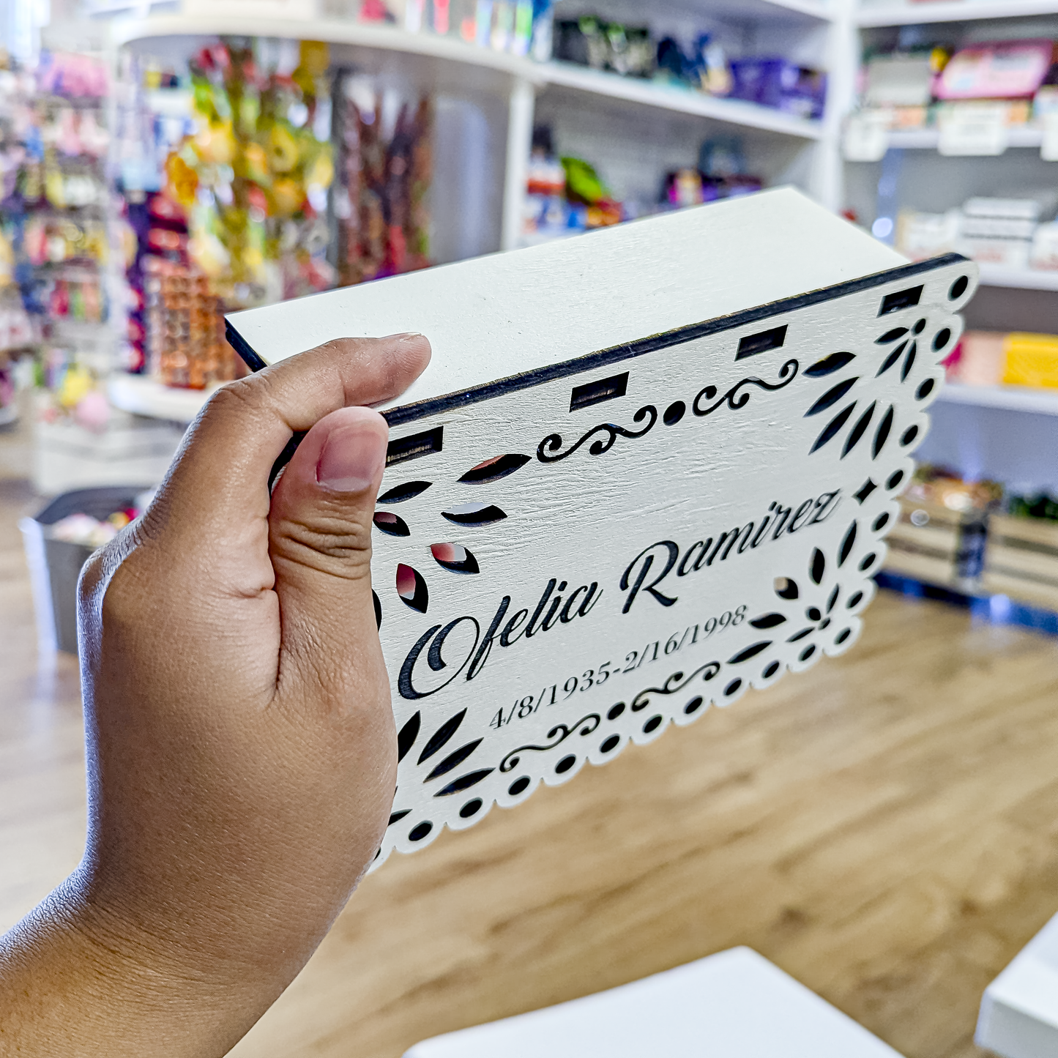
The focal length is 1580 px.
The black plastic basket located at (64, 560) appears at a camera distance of 265 cm.
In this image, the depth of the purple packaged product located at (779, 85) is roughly 356 cm.
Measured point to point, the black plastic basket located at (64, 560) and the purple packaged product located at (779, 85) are 193 cm apart.
